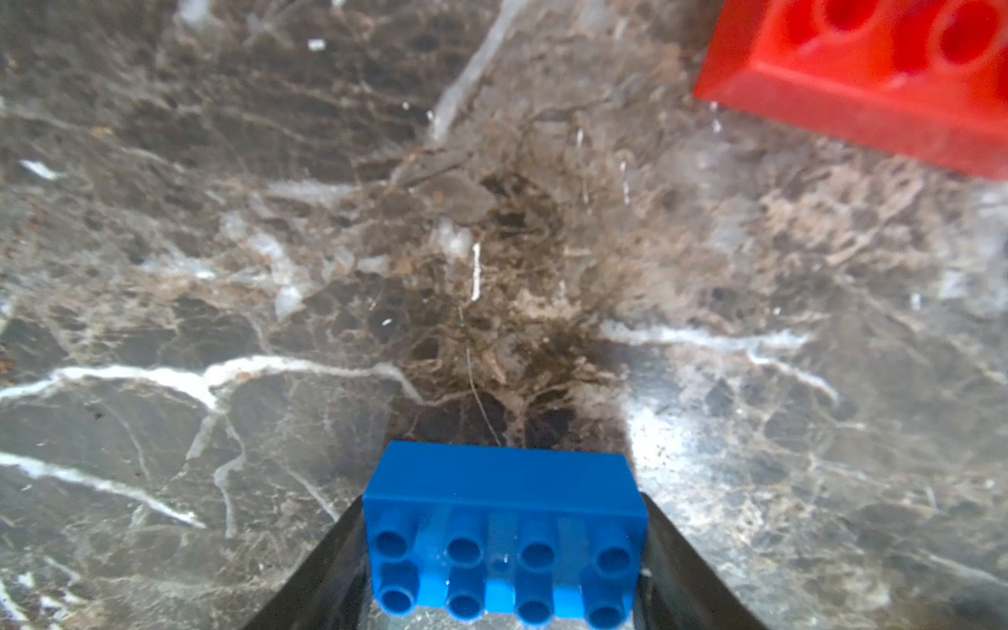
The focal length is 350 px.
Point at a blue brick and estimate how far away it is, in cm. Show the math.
Position in the image: (502, 530)
Edge pixels: (366, 528), (643, 544)
Size in pixels = sqrt((643 - 366)^2 + (544 - 528)^2) = 277 px
Physical size: about 6.2 cm
Distance from the camera = focal length * physical size / size in pixels = 350 * 6.2 / 277 = 7.8 cm
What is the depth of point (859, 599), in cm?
10.4
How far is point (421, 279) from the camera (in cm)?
8.3
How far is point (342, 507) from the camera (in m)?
0.105
